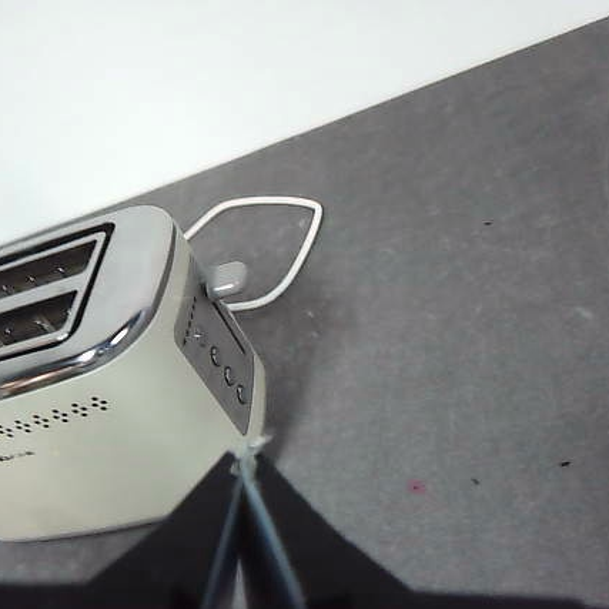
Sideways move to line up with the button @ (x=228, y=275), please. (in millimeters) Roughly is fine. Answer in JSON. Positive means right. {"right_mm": -16}
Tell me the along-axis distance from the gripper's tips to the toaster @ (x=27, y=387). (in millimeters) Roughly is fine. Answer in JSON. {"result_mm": 212}
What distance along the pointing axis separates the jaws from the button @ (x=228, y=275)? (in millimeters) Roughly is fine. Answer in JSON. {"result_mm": 298}
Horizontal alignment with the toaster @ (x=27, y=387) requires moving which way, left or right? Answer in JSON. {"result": "left"}
